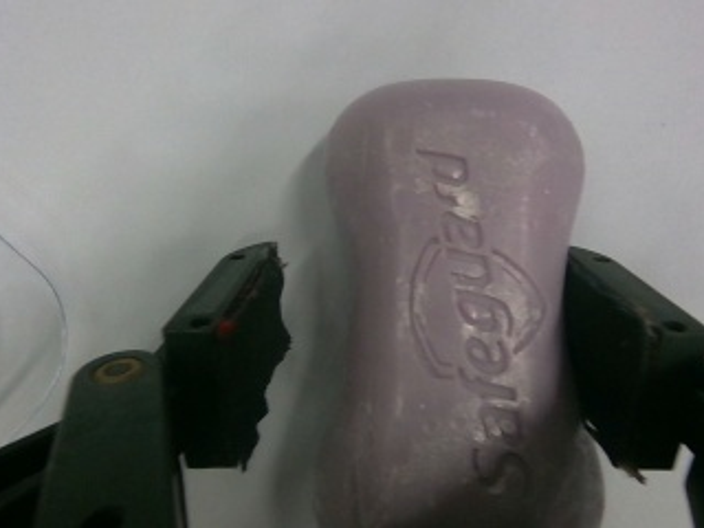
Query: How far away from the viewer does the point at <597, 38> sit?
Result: About 4.7 inches
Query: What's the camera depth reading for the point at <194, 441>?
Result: About 2.8 inches
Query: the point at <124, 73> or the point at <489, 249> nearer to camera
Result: The point at <489, 249>
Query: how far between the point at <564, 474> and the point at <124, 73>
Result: About 5.3 inches
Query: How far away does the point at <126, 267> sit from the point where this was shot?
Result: About 4.6 inches
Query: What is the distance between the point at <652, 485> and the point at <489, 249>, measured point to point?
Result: About 2.6 inches
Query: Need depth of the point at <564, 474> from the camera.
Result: About 2.9 inches
